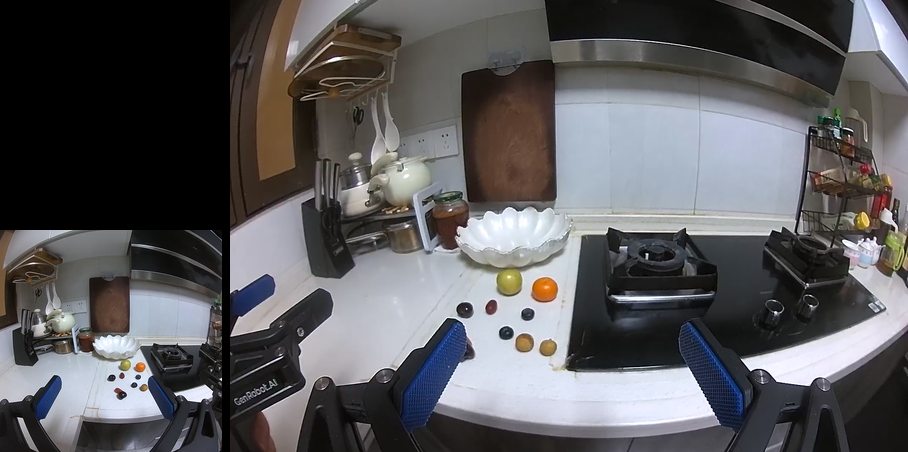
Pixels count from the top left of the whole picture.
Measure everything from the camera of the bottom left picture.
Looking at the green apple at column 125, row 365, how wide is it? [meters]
roughly 0.048 meters
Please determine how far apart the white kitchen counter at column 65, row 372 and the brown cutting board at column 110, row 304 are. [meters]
roughly 0.492 meters
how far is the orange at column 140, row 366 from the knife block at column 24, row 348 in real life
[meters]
roughly 0.611 meters
